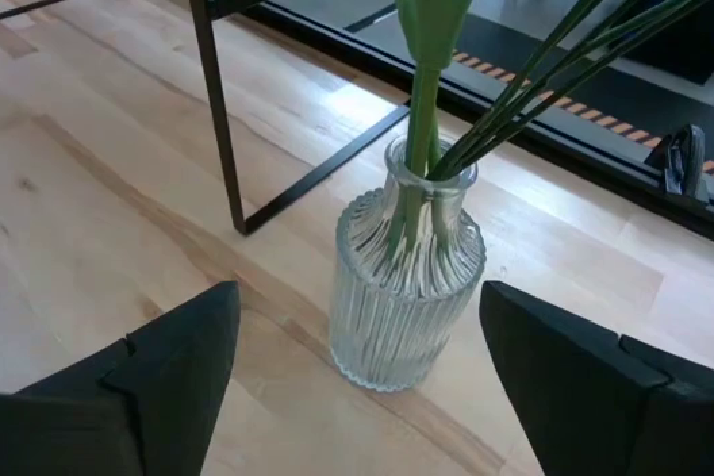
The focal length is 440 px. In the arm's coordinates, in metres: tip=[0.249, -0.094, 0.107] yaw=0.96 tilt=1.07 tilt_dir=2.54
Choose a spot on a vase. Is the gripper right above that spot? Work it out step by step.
Vase: at (409, 240)
Where the gripper would land: (355, 442)
Error right in the image ≈ 0.017 m
Error up in the image ≈ 0.040 m
Image right, in the arm's axes = (cos(yaw), sin(yaw)) = (cos(0.96), sin(0.96)) = (0.574, 0.819)
Image up, in the arm's axes = (-sin(yaw), cos(yaw)) = (-0.819, 0.574)
Move = error right * image right + error up * image up = 0.017 * (0.574, 0.819) + 0.040 * (-0.819, 0.574) = (-0.023, 0.037) m
Goal = tip + move = (0.249, -0.094) + (-0.023, 0.037) = (0.226, -0.057) m
Distance to move = sqrt((-0.023)^2 + 0.037^2) = 0.044 m
Lined up (within 0.02 m)? 0.044 >= 0.02, so no
